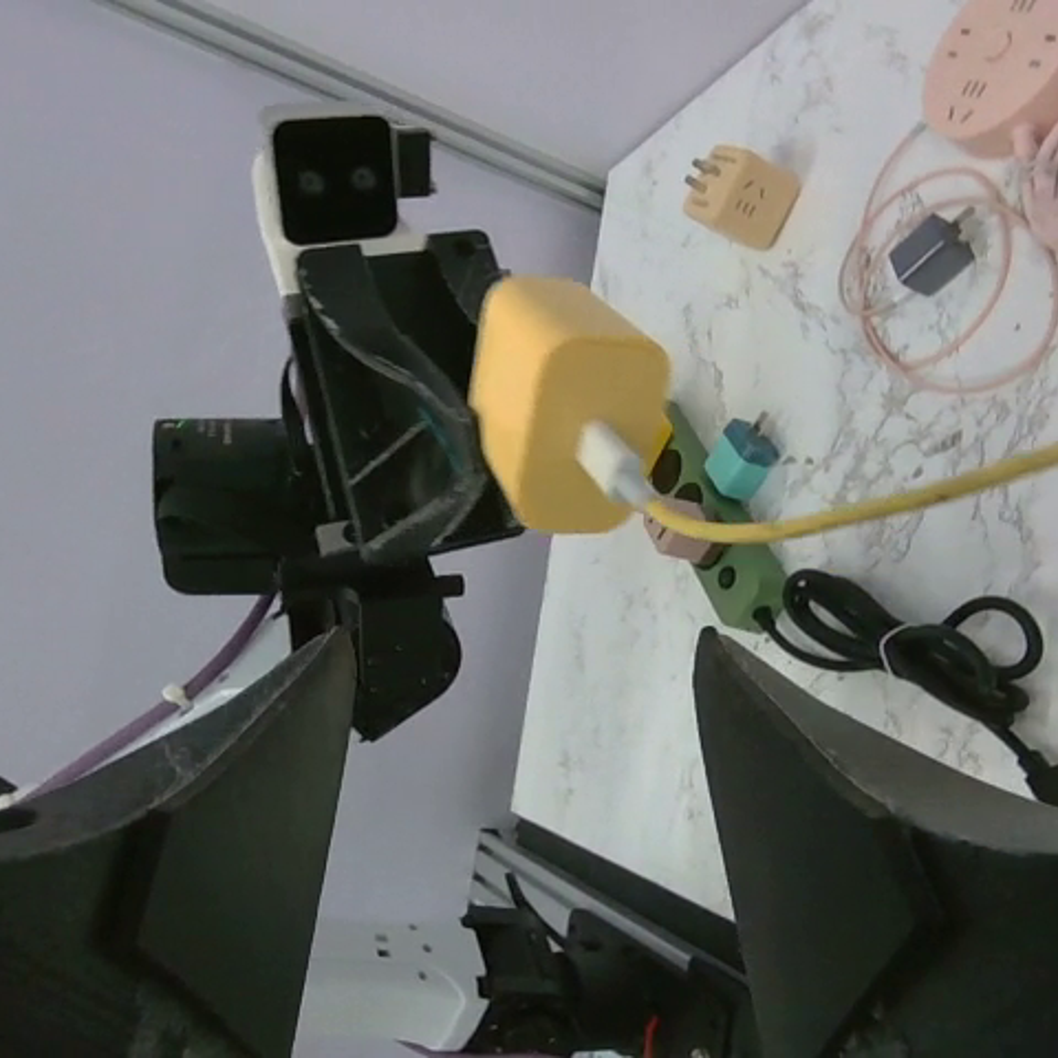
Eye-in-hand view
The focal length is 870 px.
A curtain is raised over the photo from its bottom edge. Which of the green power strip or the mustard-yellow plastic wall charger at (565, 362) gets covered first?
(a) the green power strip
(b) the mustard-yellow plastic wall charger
(a) the green power strip
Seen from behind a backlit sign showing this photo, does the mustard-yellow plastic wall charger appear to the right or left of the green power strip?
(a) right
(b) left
(a) right
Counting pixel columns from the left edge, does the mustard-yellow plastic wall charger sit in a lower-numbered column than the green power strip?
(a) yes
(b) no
(a) yes
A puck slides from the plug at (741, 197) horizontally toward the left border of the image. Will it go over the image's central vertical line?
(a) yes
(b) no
(a) yes
